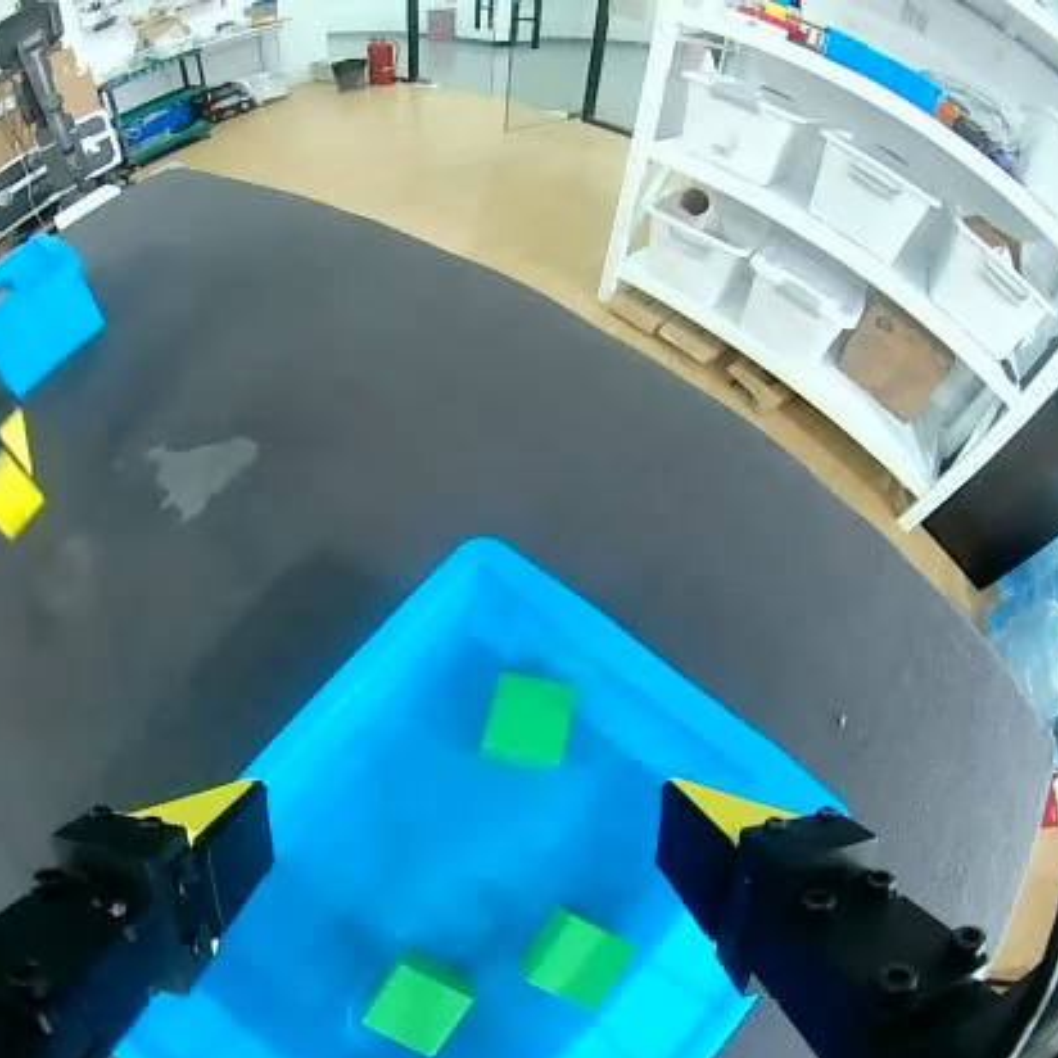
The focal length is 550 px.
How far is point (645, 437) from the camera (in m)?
0.291
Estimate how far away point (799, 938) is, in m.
0.054
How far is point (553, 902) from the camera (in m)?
0.194
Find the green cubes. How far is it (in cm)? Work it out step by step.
Pixel: (525, 722)
Edges: (520, 763), (539, 678)
Apparent span = sqrt((539 - 520)^2 + (763 - 678)^2) = 87 px
True span ≈ 3.3 cm
Distance from the camera = focal length * true span / apparent span = 550 * 3.3 / 87 = 20.9 cm
